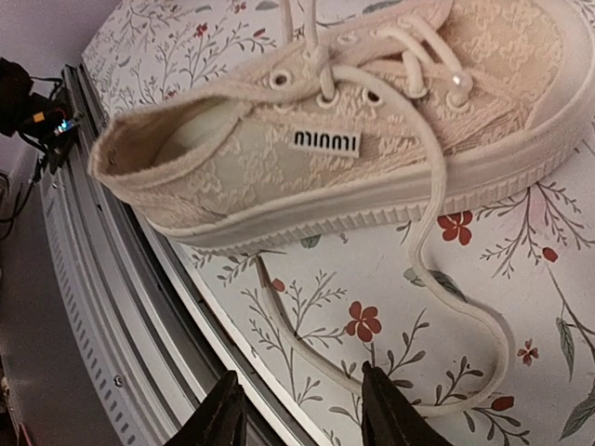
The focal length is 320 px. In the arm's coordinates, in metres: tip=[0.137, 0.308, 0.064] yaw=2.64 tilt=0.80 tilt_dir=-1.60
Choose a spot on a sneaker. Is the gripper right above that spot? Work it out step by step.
Sneaker: pixel (372, 139)
Where the gripper would land: (352, 355)
Gap right in the image: about 0.026 m
Gap up in the image: about 0.081 m
Image right, in the arm's axes = (cos(yaw), sin(yaw)) = (cos(2.64), sin(2.64)) = (-0.877, 0.481)
Image up, in the arm's axes = (-sin(yaw), cos(yaw)) = (-0.481, -0.877)
Move = gap right * image right + gap up * image up = 0.026 * (-0.877, 0.481) + 0.081 * (-0.481, -0.877) = (-0.062, -0.059) m
Goal = tip + move = (0.137, 0.308) + (-0.062, -0.059) = (0.075, 0.249) m
Length of the move = sqrt((-0.062)^2 + (-0.059)^2) = 0.086 m
Lined up (within 0.02 m)? 0.086 >= 0.02, so no
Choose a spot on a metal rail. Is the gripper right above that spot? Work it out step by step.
Metal rail: pixel (102, 307)
Where the gripper would land: (352, 355)
Gap right in the image: about -0.216 m
Gap up in the image: about 0.017 m
Image right, in the arm's axes = (cos(yaw), sin(yaw)) = (cos(2.64), sin(2.64)) = (-0.877, 0.481)
Image up, in the arm's axes = (-sin(yaw), cos(yaw)) = (-0.481, -0.877)
Move = gap right * image right + gap up * image up = -0.216 * (-0.877, 0.481) + 0.017 * (-0.481, -0.877) = (0.181, -0.119) m
Goal = tip + move = (0.137, 0.308) + (0.181, -0.119) = (0.318, 0.189) m
Length of the move = sqrt(0.181^2 + (-0.119)^2) = 0.217 m
Lined up (within 0.02 m)? 0.217 >= 0.02, so no
